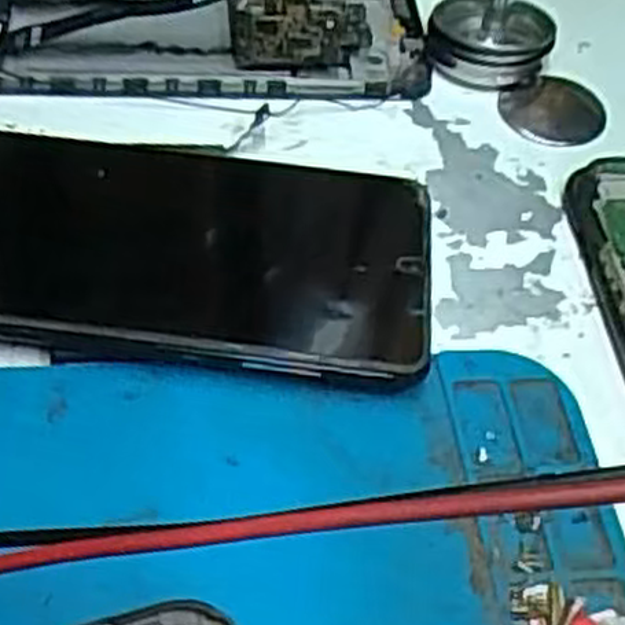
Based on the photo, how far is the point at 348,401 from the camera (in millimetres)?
256

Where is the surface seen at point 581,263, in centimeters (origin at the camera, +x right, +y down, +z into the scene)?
(7.6, -1.3, 30.0)

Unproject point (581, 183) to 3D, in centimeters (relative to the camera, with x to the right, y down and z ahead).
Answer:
(7.8, -3.7, 31.1)

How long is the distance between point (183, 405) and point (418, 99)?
14.3 cm

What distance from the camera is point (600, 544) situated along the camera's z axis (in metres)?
0.239

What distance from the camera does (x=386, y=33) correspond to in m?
0.358

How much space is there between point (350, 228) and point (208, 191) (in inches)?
1.71

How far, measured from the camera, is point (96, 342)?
251 millimetres

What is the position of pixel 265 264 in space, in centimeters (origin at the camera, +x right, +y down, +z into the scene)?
(-1.5, -1.4, 31.4)

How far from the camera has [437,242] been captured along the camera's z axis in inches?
11.89

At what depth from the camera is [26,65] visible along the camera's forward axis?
0.328m

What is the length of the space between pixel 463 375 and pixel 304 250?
6.8cm

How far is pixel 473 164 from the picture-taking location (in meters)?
0.325

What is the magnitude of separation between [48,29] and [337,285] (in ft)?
0.422

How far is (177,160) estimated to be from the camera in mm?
300

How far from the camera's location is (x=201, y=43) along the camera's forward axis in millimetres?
346
